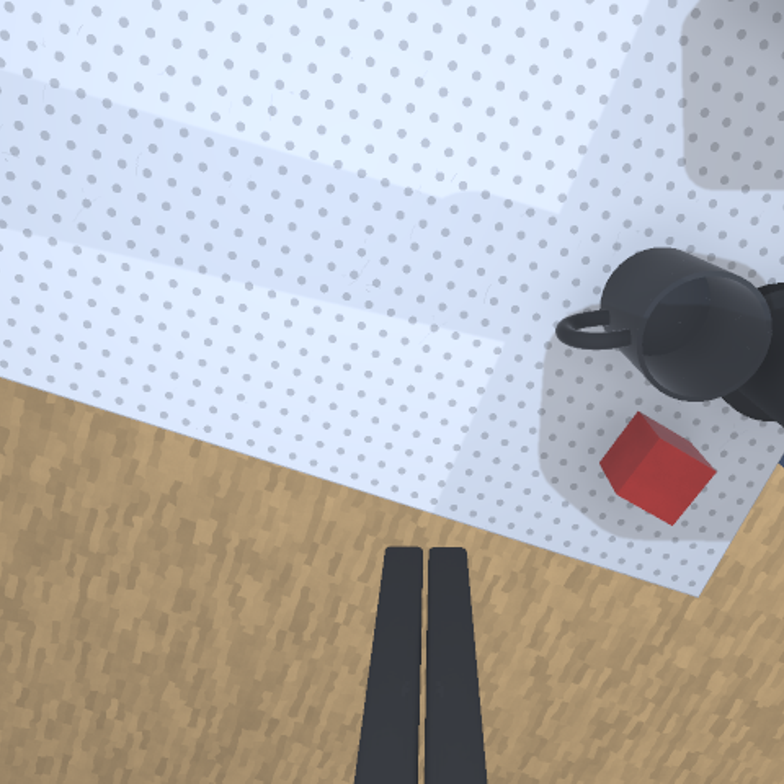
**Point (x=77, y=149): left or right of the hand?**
Left.

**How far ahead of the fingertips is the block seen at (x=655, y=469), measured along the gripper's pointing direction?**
Approx. 0.311 m.

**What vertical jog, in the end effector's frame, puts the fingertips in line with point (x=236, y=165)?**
0.075 m up.

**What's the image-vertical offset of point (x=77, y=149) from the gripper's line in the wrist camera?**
0.084 m up.

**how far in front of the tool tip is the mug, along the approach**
Approx. 0.348 m.

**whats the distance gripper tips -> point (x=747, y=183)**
Approx. 0.403 m.

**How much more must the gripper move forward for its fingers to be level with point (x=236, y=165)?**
Approx. 0.339 m.

